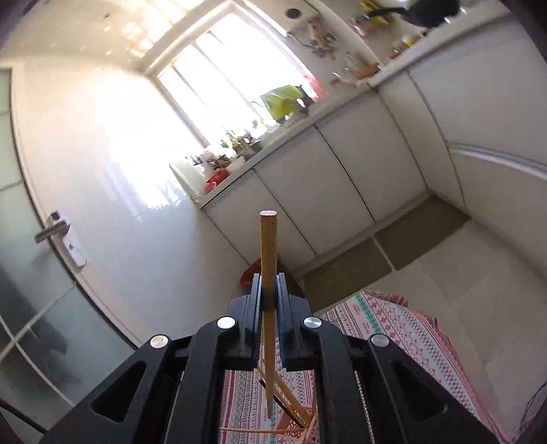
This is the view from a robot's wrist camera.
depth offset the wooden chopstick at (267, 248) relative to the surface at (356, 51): -1017 mm
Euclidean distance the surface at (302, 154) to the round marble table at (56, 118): round marble table not visible
